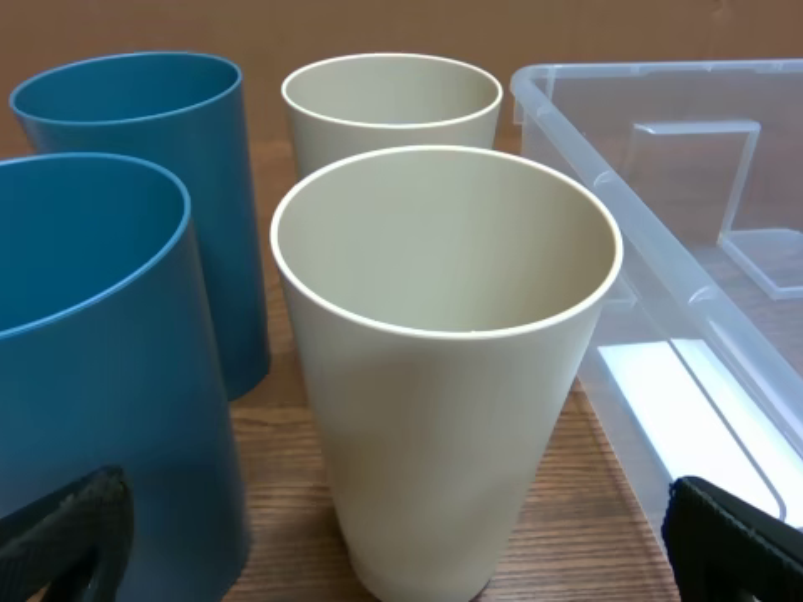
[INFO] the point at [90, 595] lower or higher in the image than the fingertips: lower
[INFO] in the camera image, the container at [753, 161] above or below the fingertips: above
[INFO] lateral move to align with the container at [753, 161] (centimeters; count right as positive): +25.8
